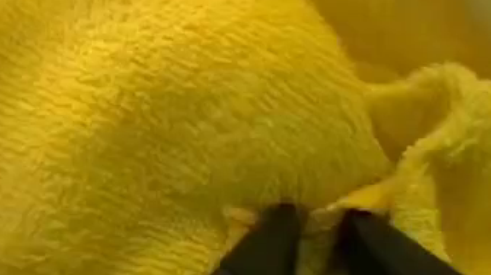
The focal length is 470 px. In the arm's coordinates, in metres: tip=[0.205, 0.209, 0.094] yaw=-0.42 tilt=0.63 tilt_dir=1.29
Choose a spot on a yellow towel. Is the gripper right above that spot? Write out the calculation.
Yellow towel: pixel (321, 205)
Spot straight below the gripper: (325, 230)
Gap right in the picture ~ -0.001 m
Gap up in the picture ~ 0.004 m
Picture right, in the arm's axes = (cos(yaw), sin(yaw)) = (cos(-0.42), sin(-0.42)) = (0.913, -0.408)
Picture up, in the arm's axes = (-sin(yaw), cos(yaw)) = (0.408, 0.913)
Move = gap right * picture right + gap up * picture up = -0.001 * (0.913, -0.408) + 0.004 * (0.408, 0.913) = (0.001, 0.004) m
Goal = tip + move = (0.205, 0.209) + (0.001, 0.004) = (0.206, 0.213) m
Distance to move = sqrt(0.001**2 + 0.004**2) = 0.004 m
Lined up (within 0.02 m)? 0.004 < 0.02, so yes
